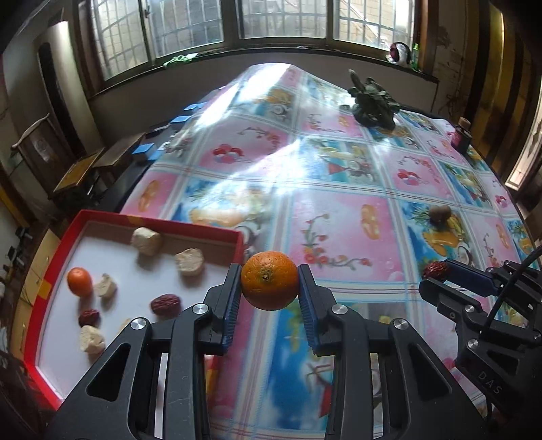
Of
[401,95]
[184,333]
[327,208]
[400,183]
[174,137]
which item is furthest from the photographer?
[401,95]

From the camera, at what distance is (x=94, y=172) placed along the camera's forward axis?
98.6 centimetres

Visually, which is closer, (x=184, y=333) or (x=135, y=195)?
(x=184, y=333)

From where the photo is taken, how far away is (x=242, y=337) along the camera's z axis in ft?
0.52

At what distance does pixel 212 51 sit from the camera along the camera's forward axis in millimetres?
987

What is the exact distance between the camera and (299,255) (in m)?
0.21

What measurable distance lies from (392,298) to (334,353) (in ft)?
0.47

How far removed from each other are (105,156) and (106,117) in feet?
1.95

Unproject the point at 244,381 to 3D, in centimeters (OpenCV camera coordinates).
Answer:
(-2.0, 13.0, 13.2)

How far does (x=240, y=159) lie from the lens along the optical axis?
31.1 cm

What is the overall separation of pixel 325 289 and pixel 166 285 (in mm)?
156

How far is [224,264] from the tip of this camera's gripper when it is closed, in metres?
0.08

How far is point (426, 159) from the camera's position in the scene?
12.47 inches

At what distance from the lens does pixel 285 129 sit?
36.1 centimetres

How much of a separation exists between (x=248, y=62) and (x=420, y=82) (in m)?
1.13

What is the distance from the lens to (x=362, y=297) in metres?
0.17

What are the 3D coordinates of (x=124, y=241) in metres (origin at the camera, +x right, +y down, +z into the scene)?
(-0.178, 0.025, 0.214)

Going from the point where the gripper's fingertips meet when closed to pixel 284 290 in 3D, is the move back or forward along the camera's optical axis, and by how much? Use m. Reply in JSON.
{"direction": "back", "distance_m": 0.030}

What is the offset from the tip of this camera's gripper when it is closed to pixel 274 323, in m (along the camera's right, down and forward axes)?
(0.005, 0.054, 0.035)

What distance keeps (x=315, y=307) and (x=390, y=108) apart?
0.52 meters

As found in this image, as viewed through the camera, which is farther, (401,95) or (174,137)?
(401,95)

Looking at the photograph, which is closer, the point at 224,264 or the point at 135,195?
the point at 224,264

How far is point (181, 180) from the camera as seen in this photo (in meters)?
0.28

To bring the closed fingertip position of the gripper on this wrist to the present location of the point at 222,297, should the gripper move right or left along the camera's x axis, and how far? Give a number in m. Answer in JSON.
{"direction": "left", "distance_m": 0.020}

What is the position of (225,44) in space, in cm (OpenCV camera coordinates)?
(-28.5, -116.4, 98.4)

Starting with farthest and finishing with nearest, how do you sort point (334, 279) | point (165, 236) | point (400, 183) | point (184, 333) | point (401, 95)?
point (401, 95)
point (400, 183)
point (165, 236)
point (334, 279)
point (184, 333)

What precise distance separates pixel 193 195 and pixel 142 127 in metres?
1.56
